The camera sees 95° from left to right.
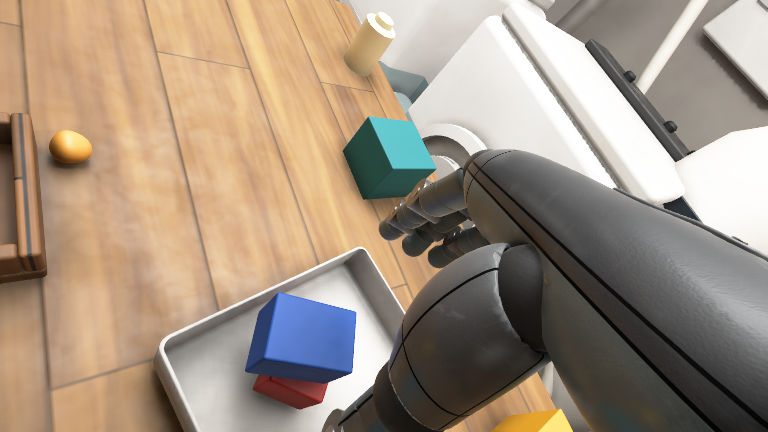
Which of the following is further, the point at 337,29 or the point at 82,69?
the point at 337,29

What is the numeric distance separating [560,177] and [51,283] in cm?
36.9

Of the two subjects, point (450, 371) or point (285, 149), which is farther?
point (285, 149)

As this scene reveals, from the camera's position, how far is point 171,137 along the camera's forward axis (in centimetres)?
40.3

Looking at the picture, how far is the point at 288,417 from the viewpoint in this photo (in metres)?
0.325

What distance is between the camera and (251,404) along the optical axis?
314 mm

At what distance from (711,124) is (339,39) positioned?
1775mm

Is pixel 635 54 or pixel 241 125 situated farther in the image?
pixel 635 54

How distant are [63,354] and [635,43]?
2.319 m

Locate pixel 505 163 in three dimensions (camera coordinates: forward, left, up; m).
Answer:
(0.117, -0.040, 0.017)

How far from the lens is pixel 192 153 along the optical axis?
1.338 feet

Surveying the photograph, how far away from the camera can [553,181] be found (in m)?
0.096

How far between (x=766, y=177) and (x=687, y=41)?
1045 millimetres

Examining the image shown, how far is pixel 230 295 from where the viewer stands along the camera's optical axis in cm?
35.3

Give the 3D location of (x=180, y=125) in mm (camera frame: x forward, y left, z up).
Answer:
(417, 239, 106)

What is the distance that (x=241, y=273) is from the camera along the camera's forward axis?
0.370 metres

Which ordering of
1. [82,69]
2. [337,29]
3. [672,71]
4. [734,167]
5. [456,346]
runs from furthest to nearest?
[672,71], [734,167], [337,29], [82,69], [456,346]

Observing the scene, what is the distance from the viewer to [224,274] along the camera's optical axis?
360mm

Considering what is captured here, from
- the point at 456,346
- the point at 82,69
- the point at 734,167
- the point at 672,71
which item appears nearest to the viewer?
the point at 456,346

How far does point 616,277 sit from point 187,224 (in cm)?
38.7

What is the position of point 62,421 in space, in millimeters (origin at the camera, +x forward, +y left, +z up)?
(249, 225, -144)

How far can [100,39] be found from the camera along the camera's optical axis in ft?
1.363

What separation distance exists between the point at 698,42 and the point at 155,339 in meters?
2.237
